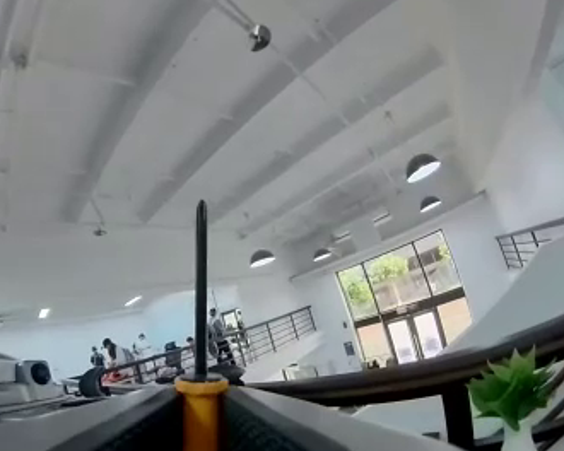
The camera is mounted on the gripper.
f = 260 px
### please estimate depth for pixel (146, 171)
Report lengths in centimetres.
370.2

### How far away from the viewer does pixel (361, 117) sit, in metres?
4.288

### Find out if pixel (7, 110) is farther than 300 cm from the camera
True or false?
False

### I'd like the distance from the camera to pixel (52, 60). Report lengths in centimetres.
154.1

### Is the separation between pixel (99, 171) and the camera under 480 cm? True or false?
True

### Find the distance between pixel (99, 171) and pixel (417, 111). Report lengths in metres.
5.470

